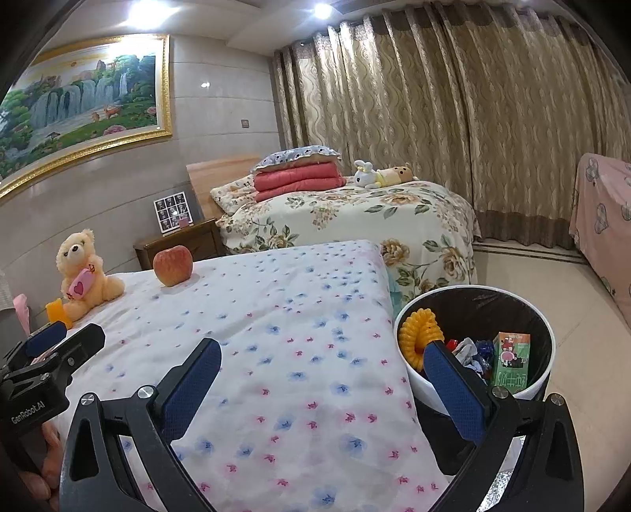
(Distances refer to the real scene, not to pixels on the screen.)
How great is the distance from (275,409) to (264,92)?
281.6 cm

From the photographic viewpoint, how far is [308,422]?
0.15m

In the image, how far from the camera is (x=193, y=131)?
1.53m

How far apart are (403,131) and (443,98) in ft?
1.55

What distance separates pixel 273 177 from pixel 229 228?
42.9 cm

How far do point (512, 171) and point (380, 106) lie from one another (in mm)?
1215

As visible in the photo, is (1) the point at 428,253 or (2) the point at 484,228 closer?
(1) the point at 428,253

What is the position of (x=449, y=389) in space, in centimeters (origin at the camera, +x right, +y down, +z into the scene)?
(5.1, 4.7, 7.8)

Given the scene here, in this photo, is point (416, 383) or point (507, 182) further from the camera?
point (507, 182)

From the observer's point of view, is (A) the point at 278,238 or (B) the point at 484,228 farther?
(B) the point at 484,228

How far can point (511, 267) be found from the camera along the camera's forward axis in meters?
1.19

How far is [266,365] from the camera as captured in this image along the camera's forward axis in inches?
8.29

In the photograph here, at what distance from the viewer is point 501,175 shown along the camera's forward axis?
1.39 m

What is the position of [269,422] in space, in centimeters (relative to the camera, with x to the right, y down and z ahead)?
(-3.8, 11.2, 15.0)

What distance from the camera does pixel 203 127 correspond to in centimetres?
160.0

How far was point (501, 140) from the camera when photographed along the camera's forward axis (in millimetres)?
1263

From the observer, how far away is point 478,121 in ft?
4.23

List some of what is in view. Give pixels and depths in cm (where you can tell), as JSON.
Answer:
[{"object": "white trash bin", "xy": [542, 375]}, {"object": "green carton", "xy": [510, 362], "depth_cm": 20.4}, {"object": "yellow foam net", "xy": [418, 334]}]
